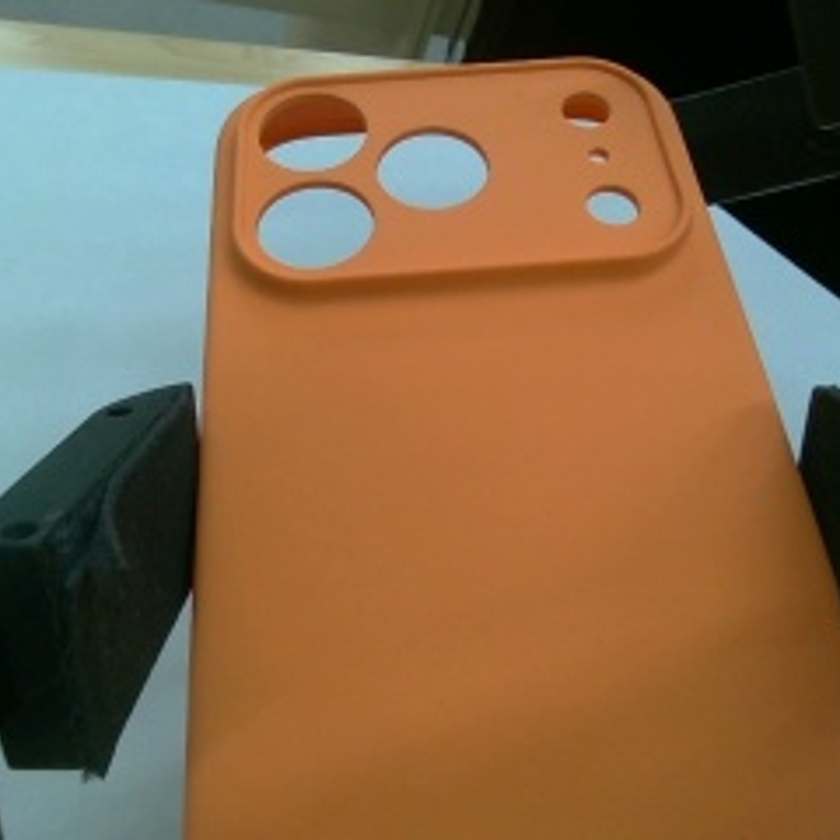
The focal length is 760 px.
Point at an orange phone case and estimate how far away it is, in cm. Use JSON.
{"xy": [526, 649], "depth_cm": 7.4}
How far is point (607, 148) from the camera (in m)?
0.103
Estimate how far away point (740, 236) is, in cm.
45.3
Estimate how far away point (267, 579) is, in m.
0.078
